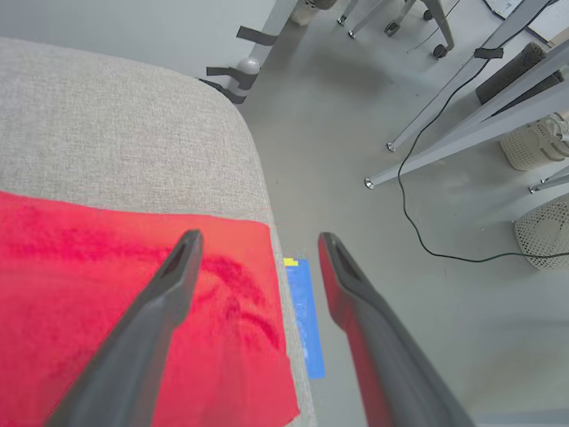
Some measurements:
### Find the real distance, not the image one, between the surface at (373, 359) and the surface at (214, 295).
The surface at (373, 359) and the surface at (214, 295) are 0.137 m apart.

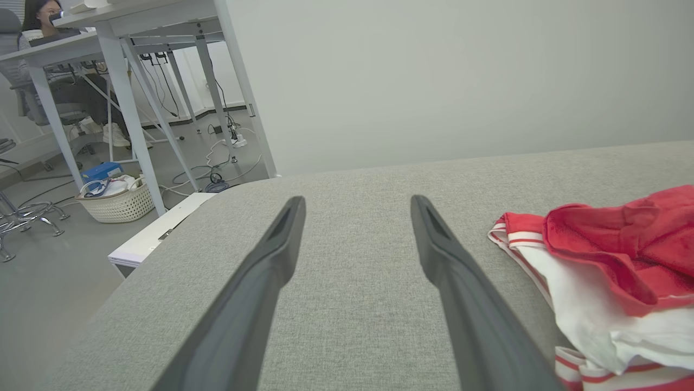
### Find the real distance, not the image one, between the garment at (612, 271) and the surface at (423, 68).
The garment at (612, 271) and the surface at (423, 68) are 0.549 m apart.

